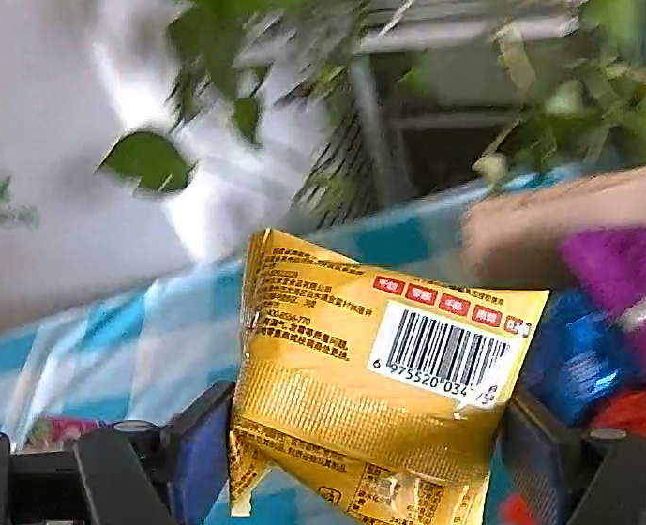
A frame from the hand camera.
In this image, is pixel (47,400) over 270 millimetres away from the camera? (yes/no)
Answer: yes
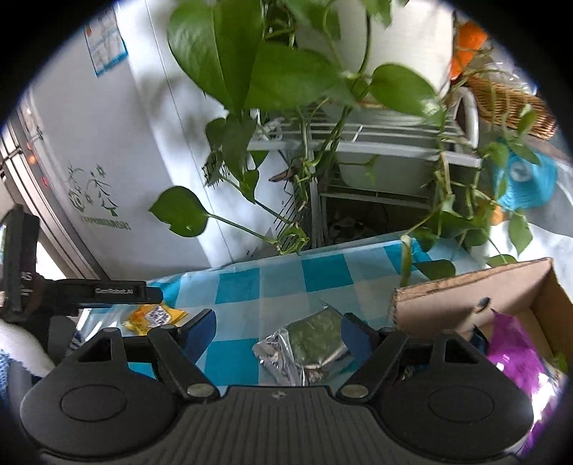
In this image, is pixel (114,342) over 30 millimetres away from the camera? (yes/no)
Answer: yes
